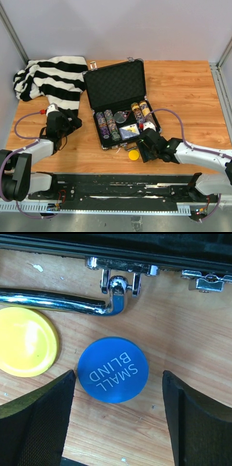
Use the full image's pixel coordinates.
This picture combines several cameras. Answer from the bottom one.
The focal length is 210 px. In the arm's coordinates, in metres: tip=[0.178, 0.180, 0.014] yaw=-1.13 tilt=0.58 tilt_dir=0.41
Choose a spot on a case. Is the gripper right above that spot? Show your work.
Case: pixel (215, 253)
Going straight down, the gripper lands at: (119, 376)
Offset right in the image ≈ 0.043 m
Offset up in the image ≈ 0.076 m
Image right, in the arm's axes = (cos(yaw), sin(yaw)) = (cos(-1.13), sin(-1.13)) = (0.427, -0.904)
Image up, in the arm's axes = (-sin(yaw), cos(yaw)) = (0.904, 0.427)
Move = offset right × image right + offset up × image up = 0.043 × (0.427, -0.904) + 0.076 × (0.904, 0.427) = (0.087, -0.006) m
Goal = tip + move = (0.178, 0.180) + (0.087, -0.006) = (0.265, 0.174) m
Distance to move = √(0.087² + (-0.006)²) = 0.087 m
Lined up (within 0.02 m)? 0.087 ≥ 0.02, so no
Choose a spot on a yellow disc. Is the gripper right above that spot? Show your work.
Yellow disc: pixel (20, 341)
Going straight down, the gripper lands at: (119, 376)
Offset right in the image ≈ -0.066 m
Offset up in the image ≈ 0.026 m
Image right, in the arm's axes = (cos(yaw), sin(yaw)) = (cos(-1.13), sin(-1.13)) = (0.427, -0.904)
Image up, in the arm's axes = (-sin(yaw), cos(yaw)) = (0.904, 0.427)
Move = offset right × image right + offset up × image up = -0.066 × (0.427, -0.904) + 0.026 × (0.904, 0.427) = (-0.005, 0.071) m
Goal = tip + move = (0.178, 0.180) + (-0.005, 0.071) = (0.173, 0.251) m
Distance to move = √((-0.005)² + 0.071²) = 0.071 m
Lined up (within 0.02 m)? 0.071 ≥ 0.02, so no
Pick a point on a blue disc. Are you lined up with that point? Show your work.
Blue disc: pixel (113, 370)
Going straight down, the gripper lands at: (119, 376)
Offset right in the image ≈ -0.005 m
Offset up in the image ≈ 0.007 m
Image right, in the arm's axes = (cos(yaw), sin(yaw)) = (cos(-1.13), sin(-1.13)) = (0.427, -0.904)
Image up, in the arm's axes = (-sin(yaw), cos(yaw)) = (0.904, 0.427)
Move = offset right × image right + offset up × image up = -0.005 × (0.427, -0.904) + 0.007 × (0.904, 0.427) = (0.004, 0.008) m
Goal = tip + move = (0.178, 0.180) + (0.004, 0.008) = (0.182, 0.188) m
Distance to move = √(0.004² + 0.008²) = 0.009 m
Lined up (within 0.02 m)? 0.009 < 0.02, so yes
